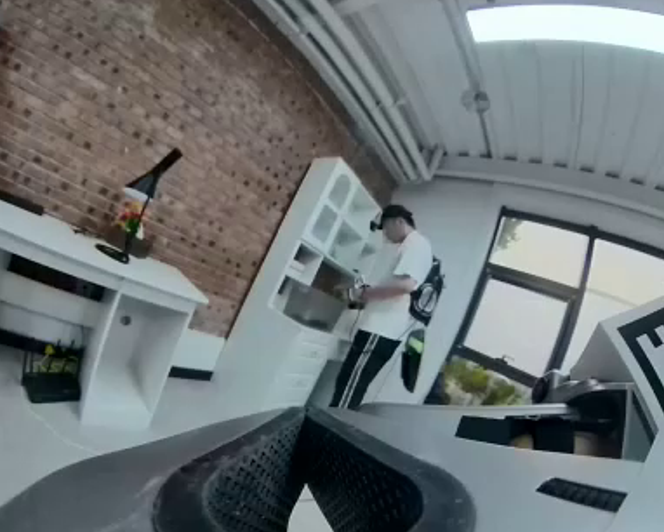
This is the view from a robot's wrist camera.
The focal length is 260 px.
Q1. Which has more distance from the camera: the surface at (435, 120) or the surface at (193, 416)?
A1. surface at (435, 120)

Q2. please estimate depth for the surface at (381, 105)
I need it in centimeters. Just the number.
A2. 201

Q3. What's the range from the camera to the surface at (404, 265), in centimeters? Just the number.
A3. 153

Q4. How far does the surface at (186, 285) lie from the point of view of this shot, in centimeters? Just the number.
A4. 109

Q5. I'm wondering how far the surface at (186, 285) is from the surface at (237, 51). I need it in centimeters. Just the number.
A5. 149

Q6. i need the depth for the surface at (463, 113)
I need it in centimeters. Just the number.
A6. 211

